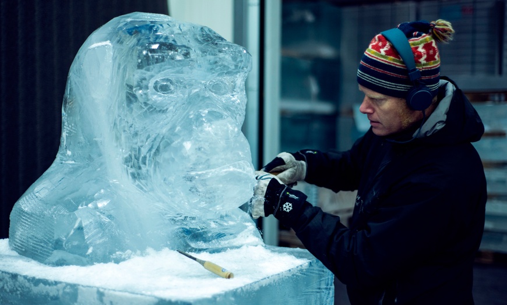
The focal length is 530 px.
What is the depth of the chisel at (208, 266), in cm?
130.4
